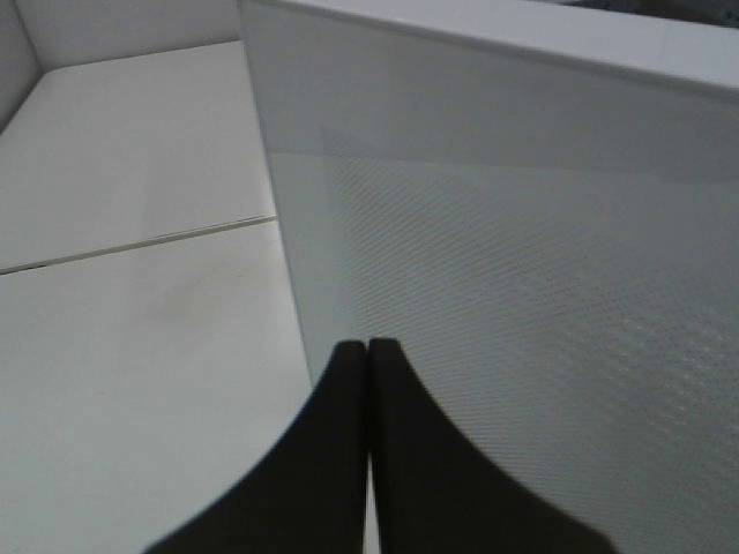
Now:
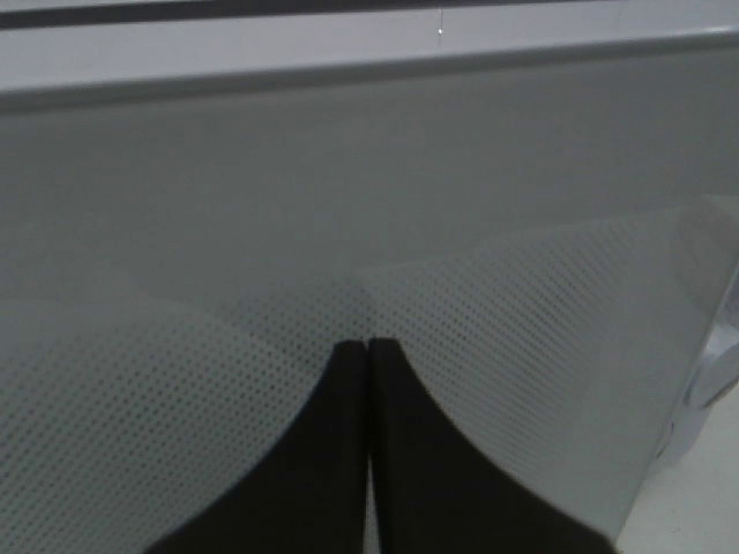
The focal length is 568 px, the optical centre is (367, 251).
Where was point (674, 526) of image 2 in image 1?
out of view
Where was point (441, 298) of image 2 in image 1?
out of view
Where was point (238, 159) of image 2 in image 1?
out of view
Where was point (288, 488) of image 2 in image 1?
on the gripper
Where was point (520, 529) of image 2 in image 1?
on the gripper
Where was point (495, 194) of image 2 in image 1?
out of view
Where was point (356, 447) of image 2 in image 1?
on the gripper
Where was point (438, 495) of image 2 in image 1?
on the gripper
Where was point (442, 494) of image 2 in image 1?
on the gripper
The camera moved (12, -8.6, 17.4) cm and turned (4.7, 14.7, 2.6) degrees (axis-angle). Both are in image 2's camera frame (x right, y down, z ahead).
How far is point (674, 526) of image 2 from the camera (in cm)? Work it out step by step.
Match in image 1: out of view, so can't triangulate
Depth by eye ≈ 28.6 cm
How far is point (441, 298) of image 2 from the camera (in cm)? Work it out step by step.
Match in image 1: out of view, so can't triangulate
Depth by eye ≈ 12.8 cm
